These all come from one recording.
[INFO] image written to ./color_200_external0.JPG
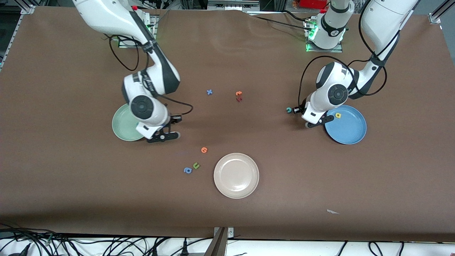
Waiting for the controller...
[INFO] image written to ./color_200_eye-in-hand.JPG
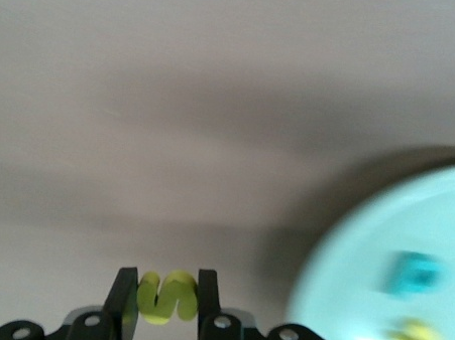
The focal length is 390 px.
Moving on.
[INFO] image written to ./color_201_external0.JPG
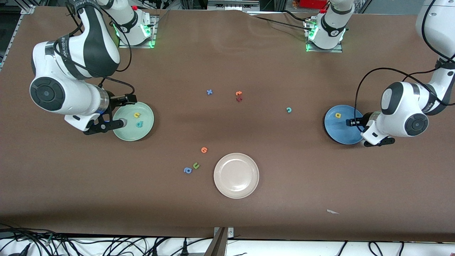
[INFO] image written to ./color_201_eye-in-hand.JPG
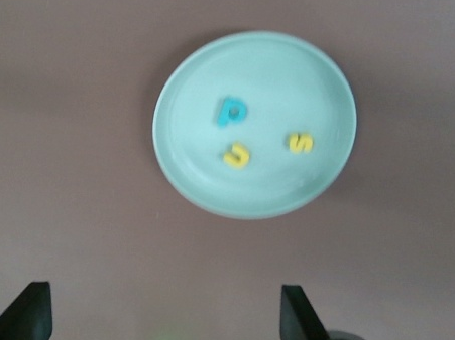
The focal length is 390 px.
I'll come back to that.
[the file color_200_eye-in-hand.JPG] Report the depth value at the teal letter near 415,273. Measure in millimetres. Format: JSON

{"value_mm": 244}

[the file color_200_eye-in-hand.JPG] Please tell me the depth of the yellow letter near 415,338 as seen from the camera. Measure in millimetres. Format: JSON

{"value_mm": 267}

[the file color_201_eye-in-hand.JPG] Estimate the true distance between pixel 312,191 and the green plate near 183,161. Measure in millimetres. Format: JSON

{"value_mm": 141}

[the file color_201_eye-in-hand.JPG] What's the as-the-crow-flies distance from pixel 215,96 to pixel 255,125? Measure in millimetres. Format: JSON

{"value_mm": 52}

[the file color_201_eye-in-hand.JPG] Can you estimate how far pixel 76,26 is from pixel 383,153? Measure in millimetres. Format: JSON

{"value_mm": 340}

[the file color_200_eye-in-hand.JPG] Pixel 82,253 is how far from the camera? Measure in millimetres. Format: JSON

{"value_mm": 237}

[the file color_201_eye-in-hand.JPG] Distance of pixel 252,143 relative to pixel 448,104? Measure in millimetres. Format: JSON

{"value_mm": 199}

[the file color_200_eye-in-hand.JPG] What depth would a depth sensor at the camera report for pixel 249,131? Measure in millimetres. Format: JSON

{"value_mm": 214}

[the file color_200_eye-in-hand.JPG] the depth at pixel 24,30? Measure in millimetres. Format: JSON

{"value_mm": 185}

